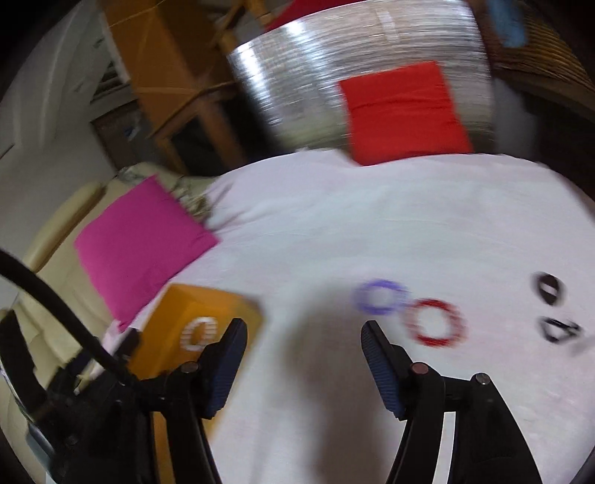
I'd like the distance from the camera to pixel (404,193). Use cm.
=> Approximately 39.9 centimetres
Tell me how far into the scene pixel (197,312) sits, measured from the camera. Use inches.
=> Approximately 14.6 inches
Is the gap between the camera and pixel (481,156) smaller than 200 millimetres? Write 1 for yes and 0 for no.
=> 0
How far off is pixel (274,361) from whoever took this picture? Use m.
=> Approximately 0.259 metres
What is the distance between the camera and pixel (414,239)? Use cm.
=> Approximately 30.6 centimetres
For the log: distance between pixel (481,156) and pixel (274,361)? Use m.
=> Approximately 0.656 metres
